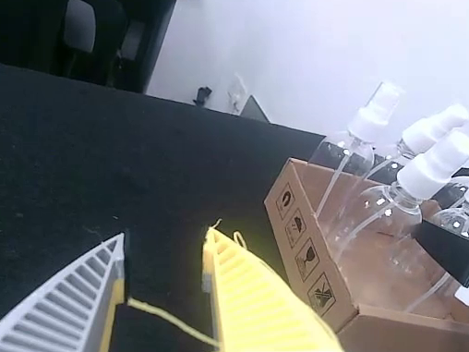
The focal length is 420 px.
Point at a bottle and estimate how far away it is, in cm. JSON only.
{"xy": [346, 151], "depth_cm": 30.7}
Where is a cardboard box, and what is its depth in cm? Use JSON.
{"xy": [383, 338], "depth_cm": 25.3}
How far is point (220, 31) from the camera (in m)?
1.71
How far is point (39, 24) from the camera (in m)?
0.71
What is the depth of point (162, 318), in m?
0.25
